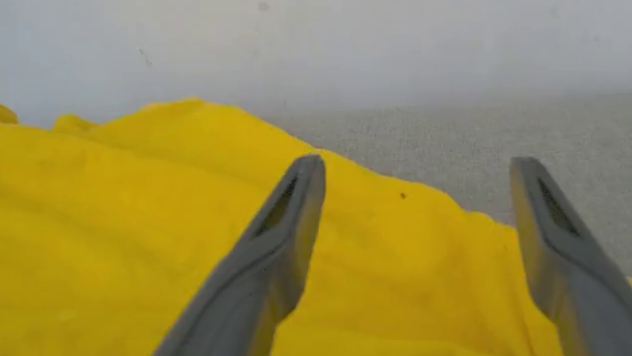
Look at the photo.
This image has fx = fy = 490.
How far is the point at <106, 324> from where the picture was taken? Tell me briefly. The range from the camera to the point at <106, 324> is 236 mm.
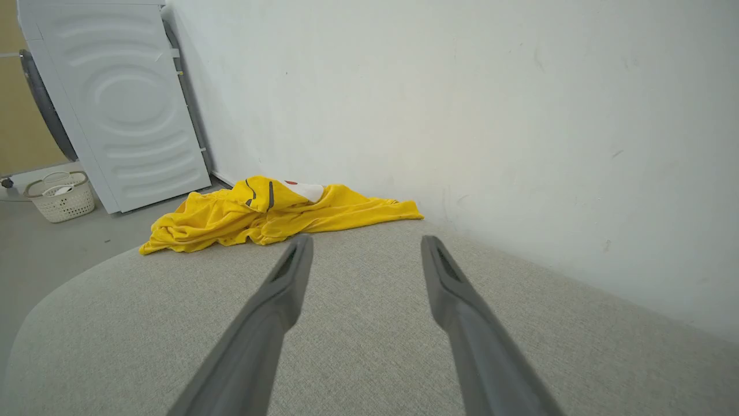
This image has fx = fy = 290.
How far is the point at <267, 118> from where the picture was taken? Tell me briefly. The range from the camera to the point at <267, 118> is 958 mm.
